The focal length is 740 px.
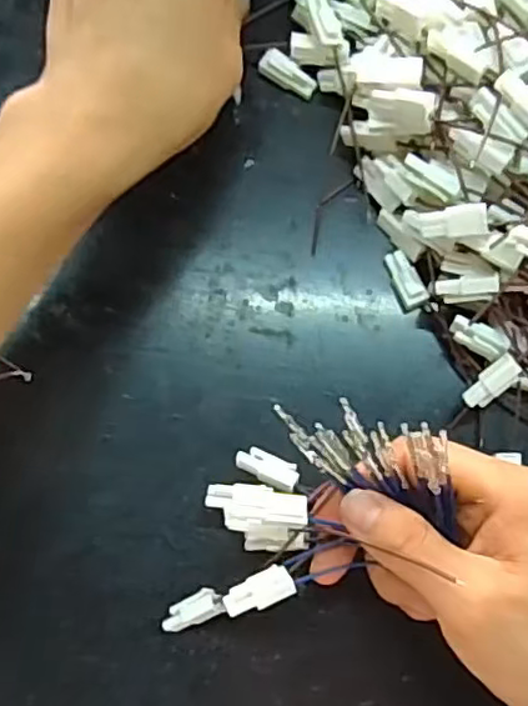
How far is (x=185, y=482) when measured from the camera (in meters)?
0.30

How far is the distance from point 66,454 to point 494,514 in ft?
0.57

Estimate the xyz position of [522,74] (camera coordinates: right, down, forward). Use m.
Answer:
(0.098, -0.104, 0.282)

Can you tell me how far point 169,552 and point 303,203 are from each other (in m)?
0.16

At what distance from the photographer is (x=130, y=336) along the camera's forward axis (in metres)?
0.32

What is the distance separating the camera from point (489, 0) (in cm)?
29.9

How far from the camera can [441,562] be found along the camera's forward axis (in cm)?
22.4

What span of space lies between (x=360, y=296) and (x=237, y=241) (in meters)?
0.06

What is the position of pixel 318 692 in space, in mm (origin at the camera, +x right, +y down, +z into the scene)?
(22, 137, 283)

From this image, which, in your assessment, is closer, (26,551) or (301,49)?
(26,551)

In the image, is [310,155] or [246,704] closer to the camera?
[246,704]

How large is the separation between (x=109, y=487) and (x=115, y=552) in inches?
1.04

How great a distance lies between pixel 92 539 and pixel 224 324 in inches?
4.05

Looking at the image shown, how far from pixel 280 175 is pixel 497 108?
0.317 ft

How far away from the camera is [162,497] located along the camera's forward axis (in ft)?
0.99

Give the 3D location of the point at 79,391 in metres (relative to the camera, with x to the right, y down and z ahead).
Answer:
(-0.075, 0.017, 0.315)

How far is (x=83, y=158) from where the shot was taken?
0.847 ft

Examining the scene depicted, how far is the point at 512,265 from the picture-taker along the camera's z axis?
0.930 ft

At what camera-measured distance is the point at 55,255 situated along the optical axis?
0.27 meters

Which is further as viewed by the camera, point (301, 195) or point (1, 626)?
point (301, 195)

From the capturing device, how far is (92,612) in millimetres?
294
